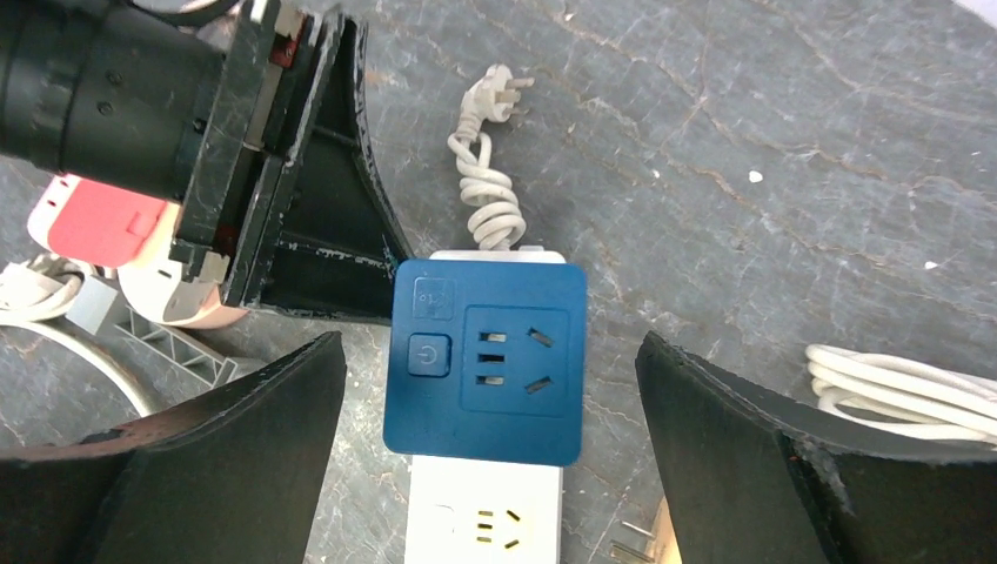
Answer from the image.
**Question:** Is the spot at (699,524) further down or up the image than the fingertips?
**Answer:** down

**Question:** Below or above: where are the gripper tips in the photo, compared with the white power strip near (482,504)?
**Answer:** above

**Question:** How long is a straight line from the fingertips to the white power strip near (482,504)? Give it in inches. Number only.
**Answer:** 5.7

